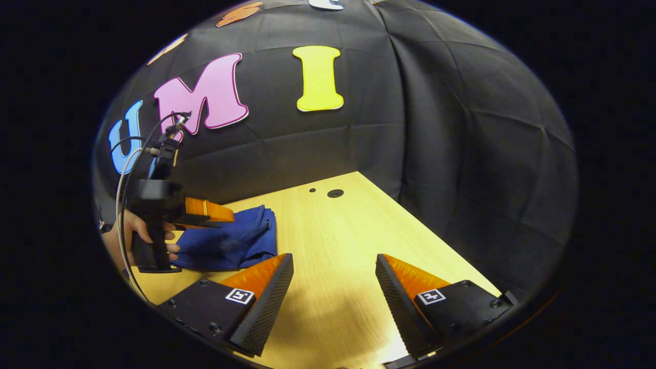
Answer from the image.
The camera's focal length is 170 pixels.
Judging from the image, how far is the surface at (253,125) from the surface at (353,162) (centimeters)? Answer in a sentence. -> The estimated distance from the surface at (353,162) to the surface at (253,125) is 43.3 centimeters.
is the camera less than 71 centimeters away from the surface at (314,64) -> Yes
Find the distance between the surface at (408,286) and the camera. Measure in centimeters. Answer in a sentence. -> Seen from the camera, the surface at (408,286) lies at a depth of 8.2 centimeters.
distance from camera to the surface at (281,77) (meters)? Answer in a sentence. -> The distance from the camera to the surface at (281,77) is 0.398 meters.
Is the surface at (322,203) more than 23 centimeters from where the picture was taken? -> Yes
